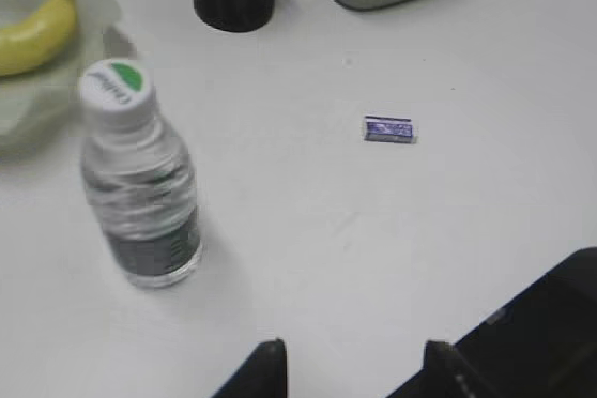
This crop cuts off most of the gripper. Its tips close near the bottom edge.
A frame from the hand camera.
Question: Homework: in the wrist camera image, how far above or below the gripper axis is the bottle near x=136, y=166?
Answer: Up by 16 millimeters

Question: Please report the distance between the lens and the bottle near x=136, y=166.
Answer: 256 millimeters

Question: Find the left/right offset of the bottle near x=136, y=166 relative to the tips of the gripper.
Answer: Left by 104 millimeters

